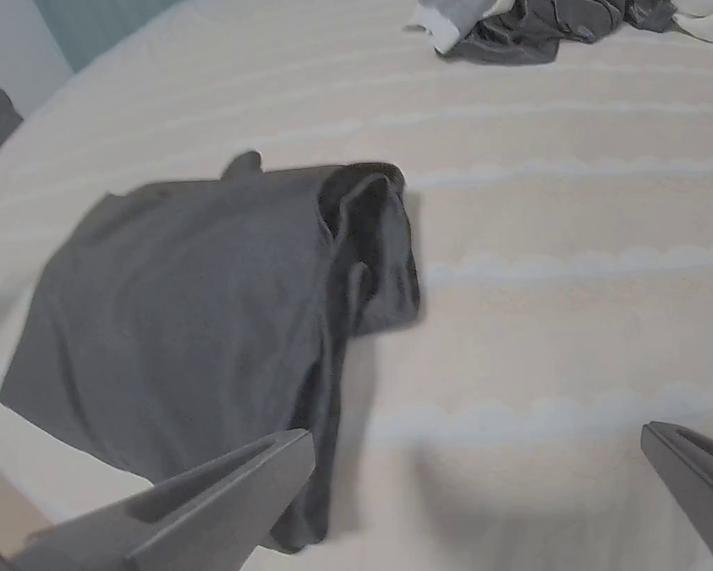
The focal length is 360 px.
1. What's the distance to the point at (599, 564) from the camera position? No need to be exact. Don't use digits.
Ten centimetres
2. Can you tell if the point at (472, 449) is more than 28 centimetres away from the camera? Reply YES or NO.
NO
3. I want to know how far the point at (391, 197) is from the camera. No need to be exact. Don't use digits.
Twenty centimetres
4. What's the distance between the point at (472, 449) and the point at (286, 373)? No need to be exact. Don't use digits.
Nine centimetres
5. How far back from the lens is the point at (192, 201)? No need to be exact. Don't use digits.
Twenty-five centimetres
